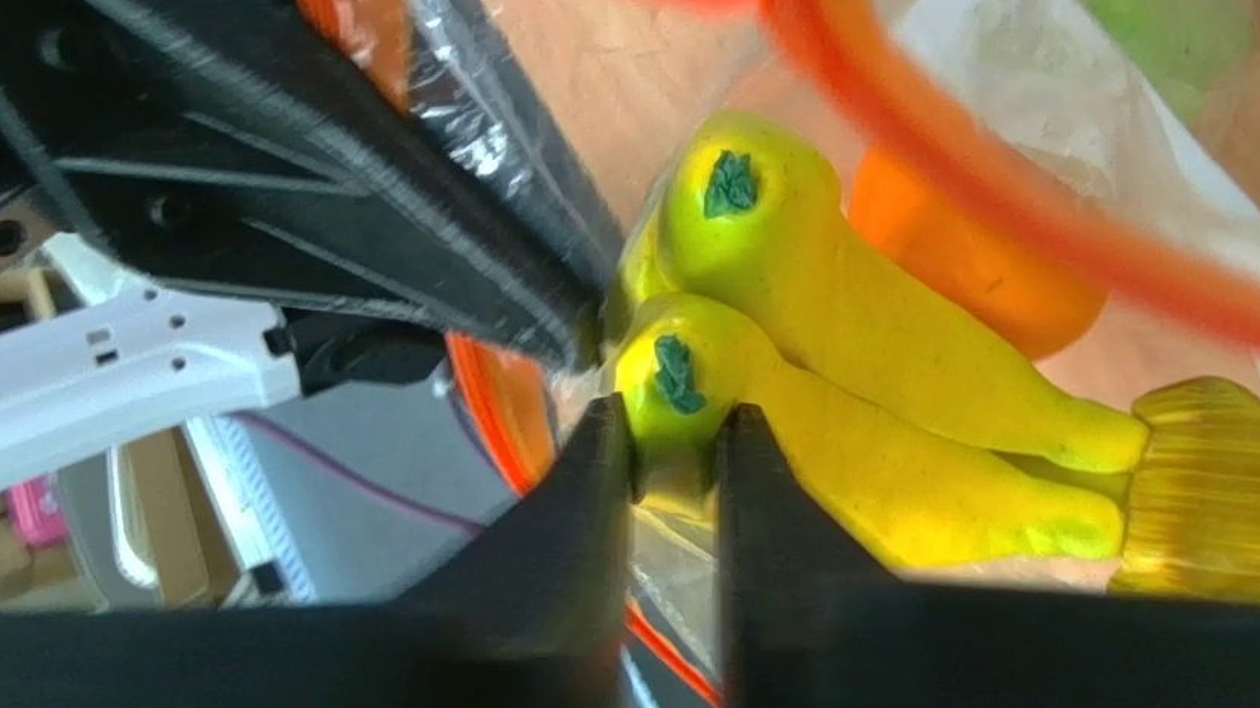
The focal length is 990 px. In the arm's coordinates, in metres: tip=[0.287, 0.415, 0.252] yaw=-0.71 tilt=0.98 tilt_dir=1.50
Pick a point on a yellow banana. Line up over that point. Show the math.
Yellow banana: pixel (850, 329)
Spot straight below the gripper: (1151, 266)
Gap right in the picture ≈ 0.019 m (measured parallel to the ground, though from here the point appears left of the landing spot)
Gap up in the picture ≈ 0.012 m (measured parallel to the ground, though from here the point appears below the landing spot)
Picture right, in the arm's axes = (cos(yaw), sin(yaw)) = (cos(-0.71), sin(-0.71)) = (0.758, -0.652)
Picture up, in the arm's axes = (-sin(yaw), cos(yaw)) = (0.652, 0.758)
Move = gap right * picture right + gap up * picture up = 0.019 * (0.758, -0.652) + 0.012 * (0.652, 0.758) = (0.022, -0.003) m
Target = tip + move = (0.287, 0.415) + (0.022, -0.003) = (0.309, 0.412) m
Distance to move = sqrt(0.022^2 + (-0.003)^2) = 0.022 m
Lined up before moving (within 0.02 m)? 0.022 >= 0.02, so no
